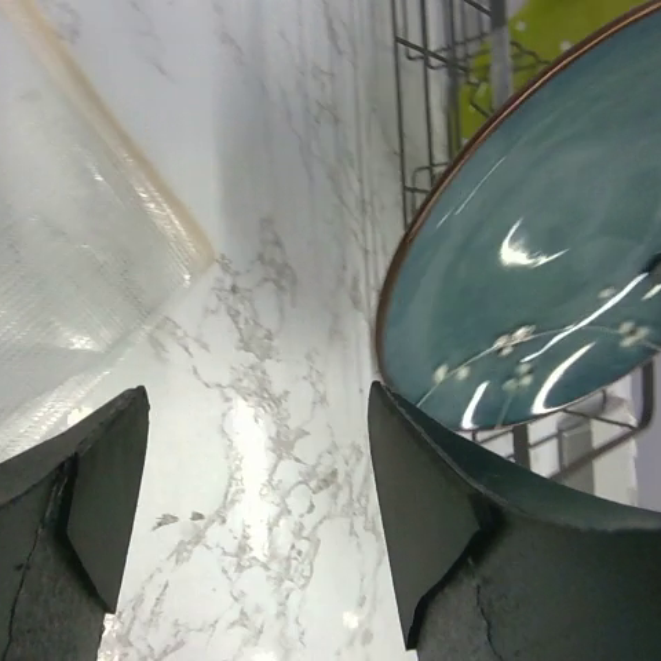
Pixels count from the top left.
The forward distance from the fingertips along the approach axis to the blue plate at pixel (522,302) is 9.2 centimeters.
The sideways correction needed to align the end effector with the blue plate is 12.5 centimeters right.
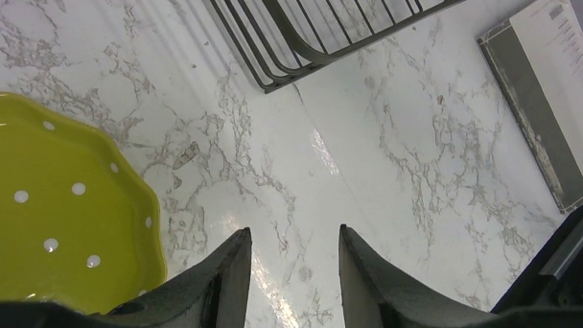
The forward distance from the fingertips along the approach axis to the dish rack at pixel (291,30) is 11.4 centimeters.
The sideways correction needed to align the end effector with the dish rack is 0.2 centimeters left.
